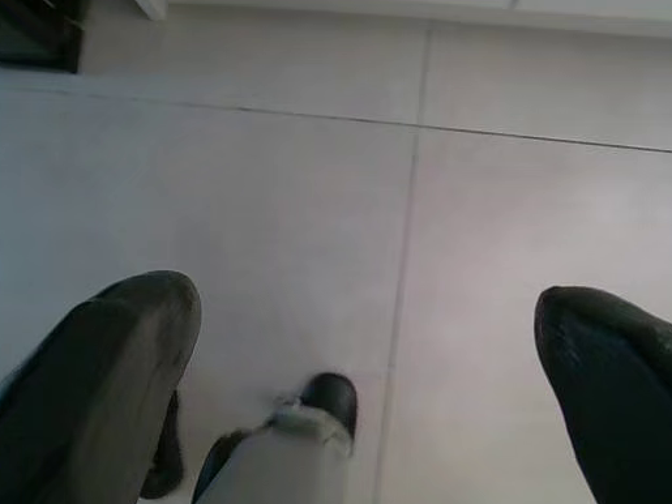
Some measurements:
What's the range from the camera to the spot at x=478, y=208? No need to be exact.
About 63 cm.
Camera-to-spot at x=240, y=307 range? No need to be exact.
About 64 cm.
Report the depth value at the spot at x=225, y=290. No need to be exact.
About 64 cm.
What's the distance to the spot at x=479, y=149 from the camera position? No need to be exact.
About 63 cm.
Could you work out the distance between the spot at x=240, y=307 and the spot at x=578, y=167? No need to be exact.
About 44 cm.
